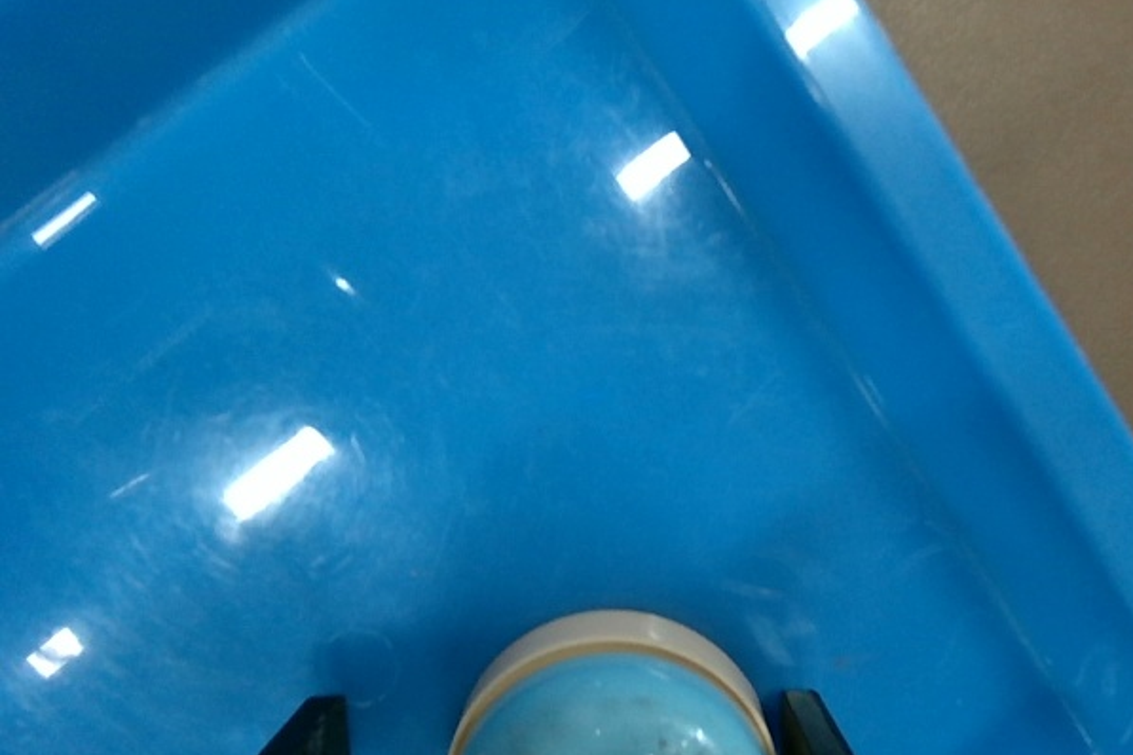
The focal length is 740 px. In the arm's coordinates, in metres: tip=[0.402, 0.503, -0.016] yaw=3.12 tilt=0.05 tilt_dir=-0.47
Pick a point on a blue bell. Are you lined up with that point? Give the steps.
Blue bell: at (612, 750)
Going straight down, the gripper lands at: (563, 706)
Error right in the picture ≈ 0.013 m
Error up in the picture ≈ 0.013 m (as if seen from straight overhead; perspective puts the point's pixel below the landing spot)
Picture right, in the arm's axes = (cos(yaw), sin(yaw)) = (cos(3.12), sin(3.12)) = (-1.000, 0.022)
Picture up, in the arm's axes = (-sin(yaw), cos(yaw)) = (-0.022, -1.000)
Move = error right * picture right + error up * picture up = 0.013 * (-1.000, 0.022) + 0.013 * (-0.022, -1.000) = (-0.013, -0.013) m
New position = tip + move = (0.402, 0.503) + (-0.013, -0.013) = (0.389, 0.490) m
Length of the move = sqrt((-0.013)^2 + (-0.013)^2) = 0.018 m
Lined up (within 0.02 m)? 0.018 < 0.02, so yes
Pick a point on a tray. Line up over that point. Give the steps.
Tray: at (987, 321)
Going straight down, the gripper lands at: (563, 706)
Error right in the picture ≈ 0.071 m
Error up in the picture ≈ 0.082 m
Picture right, in the arm's axes = (cos(yaw), sin(yaw)) = (cos(3.12), sin(3.12)) = (-1.000, 0.022)
Picture up, in the arm's axes = (-sin(yaw), cos(yaw)) = (-0.022, -1.000)
Move = error right * picture right + error up * picture up = 0.071 * (-1.000, 0.022) + 0.082 * (-0.022, -1.000) = (-0.073, -0.080) m
New position = tip + move = (0.402, 0.503) + (-0.073, -0.080) = (0.329, 0.423) m
Length of the move = sqrt((-0.073)^2 + (-0.080)^2) = 0.108 m
Lined up before the move (within 0.02 m)? 0.108 >= 0.02, so no
